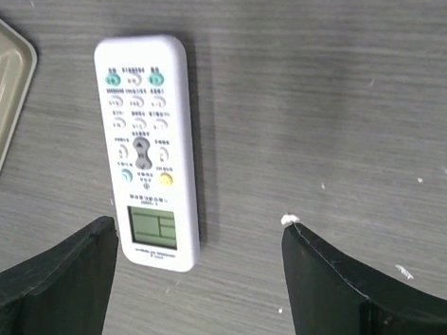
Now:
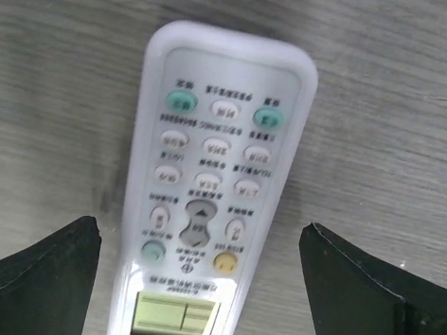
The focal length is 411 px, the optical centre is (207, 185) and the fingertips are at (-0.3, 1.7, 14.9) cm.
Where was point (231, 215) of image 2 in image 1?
[158, 145]
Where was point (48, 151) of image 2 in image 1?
[84, 129]
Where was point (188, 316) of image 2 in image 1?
[162, 225]
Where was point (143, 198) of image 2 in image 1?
[112, 141]
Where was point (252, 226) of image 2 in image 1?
[172, 152]
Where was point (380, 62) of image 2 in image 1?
[238, 32]
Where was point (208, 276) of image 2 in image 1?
[160, 191]
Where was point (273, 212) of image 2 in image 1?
[183, 141]
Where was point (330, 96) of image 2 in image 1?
[217, 63]
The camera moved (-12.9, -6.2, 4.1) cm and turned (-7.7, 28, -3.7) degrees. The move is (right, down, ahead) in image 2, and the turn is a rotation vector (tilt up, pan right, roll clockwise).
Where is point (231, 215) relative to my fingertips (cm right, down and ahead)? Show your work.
In image 1: (158, 145)
Lens distortion: small
Corrected for the turn = (158, 145) rotated by (7.7, -28, 3.7) degrees = (-78, 61)
Parallax in x = -78 − 231 = -309 px
Pixels from centre = -78 − 207 = -285 px
Depth = (focal length × move right − pixels from centre × move ahead) ÷ parallax = (411 × (-12.9) − (-285) × 4.1) ÷ (-309) = (-5301.9 − (-1168.5)) ÷ (-309) = -4133.4 ÷ (-309) = 13.4 cm
Right of the camera = (x − centre x) × depth ÷ focal length = (231 − 207) × 13.4 ÷ 411 = 0.8 cm
Down from the camera = (y − centre y) × depth ÷ focal length = (215 − 185) × 13.4 ÷ 411 = 1.0 cm
Offset = (right, down, depth) − fingertips = (0.8, 1.0, 13.4) − (-0.3, 1.7, 14.9) = (1.1, -0.7, -1.5) cm
Would the fingertips close on that exact spot? maybe
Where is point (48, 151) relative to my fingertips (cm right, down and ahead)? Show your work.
In image 1: (84, 129)
Lens distortion: small
Corrected for the turn = (84, 129) rotated by (7.7, -28, 3.7) degrees = (-202, 20)
Parallax in x = -202 − 48 = -250 px
Pixels from centre = -202 − 207 = -409 px
Depth = (focal length × move right − pixels from centre × move ahead) ÷ parallax = (411 × (-12.9) − (-409) × 4.1) ÷ (-250) = (-5301.9 − (-1676.9)) ÷ (-250) = -3625 ÷ (-250) = 14.5 cm
Right of the camera = (x − centre x) × depth ÷ focal length = (48 − 207) × 14.5 ÷ 411 = -5.6 cm
Down from the camera = (y − centre y) × depth ÷ focal length = (151 − 185) × 14.5 ÷ 411 = -1.2 cm
Offset = (right, down, depth) − fingertips = (-5.6, -1.2, 14.5) − (-0.3, 1.7, 14.9) = (-5.3, -2.9, -0.4) cm
Would the fingertips close on that exact spot? no
